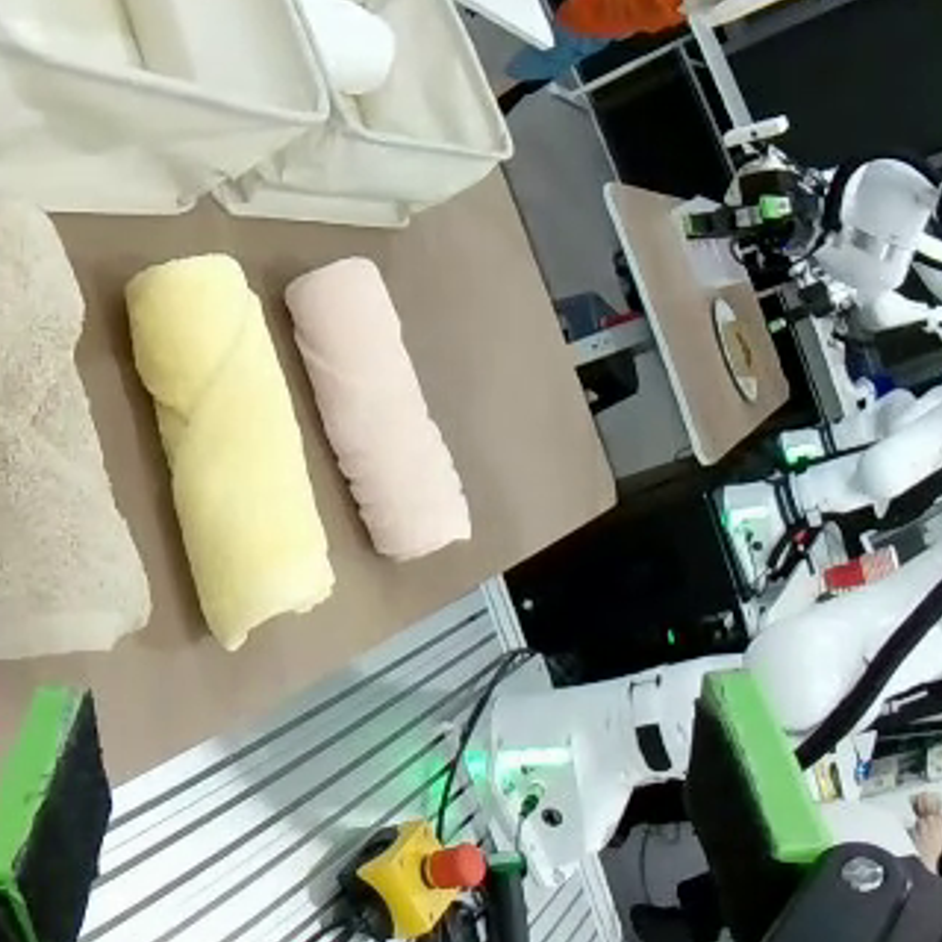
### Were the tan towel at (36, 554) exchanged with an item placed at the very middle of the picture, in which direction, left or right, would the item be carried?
left

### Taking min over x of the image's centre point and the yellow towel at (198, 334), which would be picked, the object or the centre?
the object

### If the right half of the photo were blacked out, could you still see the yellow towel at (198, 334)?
yes

